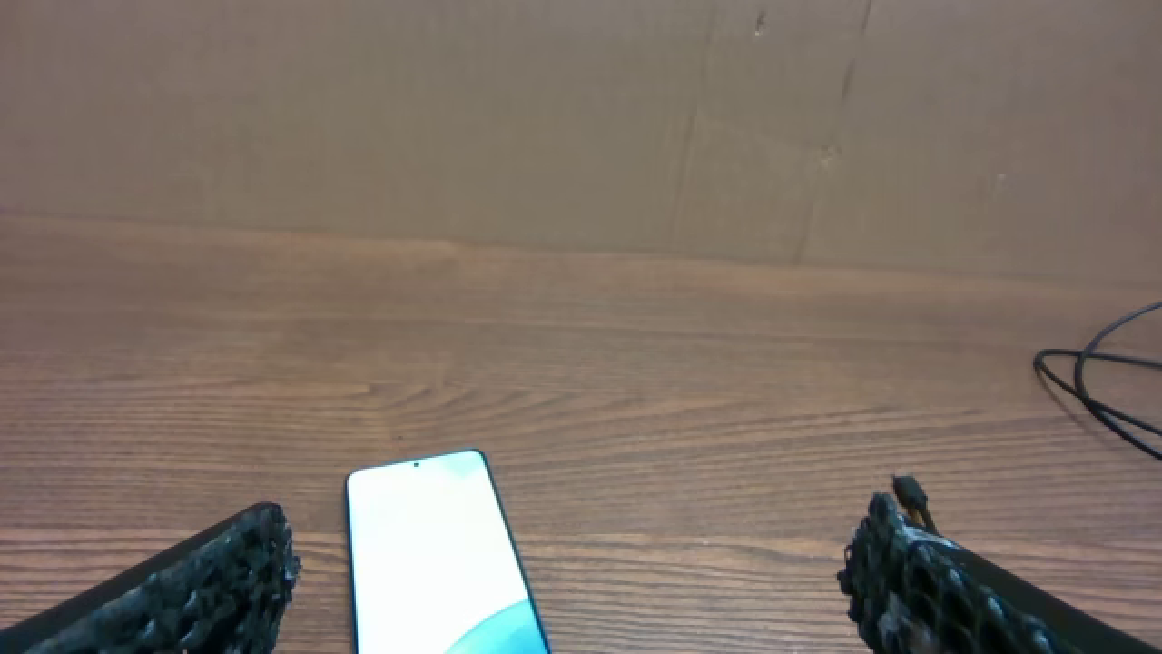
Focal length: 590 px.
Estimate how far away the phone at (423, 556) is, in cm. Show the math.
True span: about 7.4 cm
Opposite edges: (352, 560), (515, 551)
Span in the image = sqrt((515 - 352)^2 + (560 - 551)^2) = 163 px
Distance from the camera = focal length * true span / span in the image = 590 * 7.4 / 163 = 26.8 cm
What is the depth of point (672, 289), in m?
0.56
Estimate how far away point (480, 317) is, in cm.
48.7
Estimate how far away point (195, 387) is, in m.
0.38
